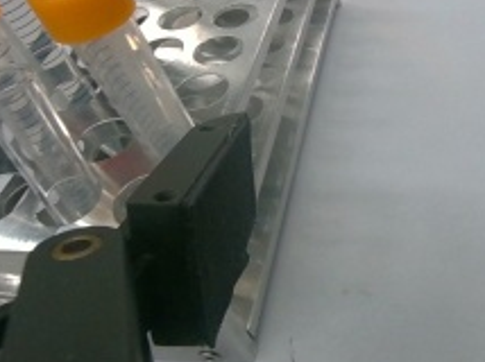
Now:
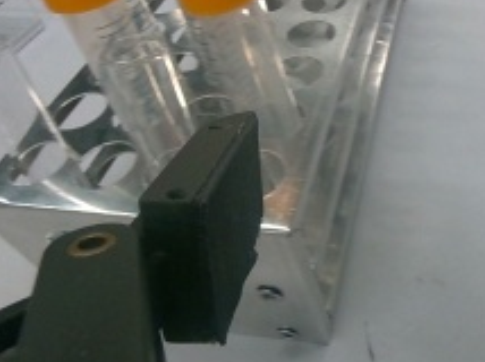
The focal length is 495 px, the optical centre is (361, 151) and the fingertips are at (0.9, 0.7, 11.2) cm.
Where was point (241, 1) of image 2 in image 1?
[115, 24]
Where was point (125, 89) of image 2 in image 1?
[9, 121]
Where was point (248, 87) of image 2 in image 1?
[141, 111]
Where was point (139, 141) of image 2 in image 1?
[28, 173]
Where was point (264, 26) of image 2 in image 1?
[147, 48]
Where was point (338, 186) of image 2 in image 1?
[258, 202]
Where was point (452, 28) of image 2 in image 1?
[385, 33]
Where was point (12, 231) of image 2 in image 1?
out of view
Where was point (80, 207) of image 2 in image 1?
out of view
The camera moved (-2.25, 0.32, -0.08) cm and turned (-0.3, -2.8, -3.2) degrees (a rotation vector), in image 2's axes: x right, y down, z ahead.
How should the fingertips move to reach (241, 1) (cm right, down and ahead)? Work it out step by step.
In image 1: (115, 24)
Lens distortion: small
With the camera's turn undone = (115, 24) rotated by (0.3, 2.8, 3.2) degrees = (151, 11)
Shift in x = 151 − 241 = -90 px
Pixels from centre = 151 − 361 = -210 px
Depth = (focal length × move right − pixels from centre × move ahead) / shift = (495 × (-2.25) − (-210) × (-0.08)) / (-90) = (-1113.75 − 16.8) / (-90) = -1130.55 / (-90) = 12.6 cm
Right of the camera = (x − centre x) × depth / focal length = (241 − 361) × 12.6 / 495 = -3.1 cm
Down from the camera = (y − centre y) × depth / focal length = (1 − 151) × 12.6 / 495 = -3.8 cm
From the fingertips = (right, down, depth) − fingertips = (-3.1, -3.8, 12.6) − (0.9, 0.7, 11.2) = (-4.0, -4.5, 1.4) cm
Would closing now pinch that exact spot? no
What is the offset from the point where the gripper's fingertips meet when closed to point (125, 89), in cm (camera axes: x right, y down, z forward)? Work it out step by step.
In image 1: (9, 121)
Lens distortion: small
With the camera's turn undone = (9, 121) rotated by (0.3, 2.8, 3.2) degrees = (46, 101)
Shift in x = 46 − 125 = -79 px
Pixels from centre = 46 − 361 = -315 px
Depth = (focal length × move right − pixels from centre × move ahead) / shift = (495 × (-2.25) − (-315) × (-0.08)) / (-79) = (-1113.75 − 25.2) / (-79) = -1138.95 / (-79) = 14.4 cm
Right of the camera = (x − centre x) × depth / focal length = (125 − 361) × 14.4 / 495 = -6.9 cm
Down from the camera = (y − centre y) × depth / focal length = (89 − 151) × 14.4 / 495 = -1.8 cm
From the fingertips = (right, down, depth) − fingertips = (-6.9, -1.8, 14.4) − (0.9, 0.7, 11.2) = (-7.8, -2.5, 3.2) cm
Would closing now pinch that exact spot? no
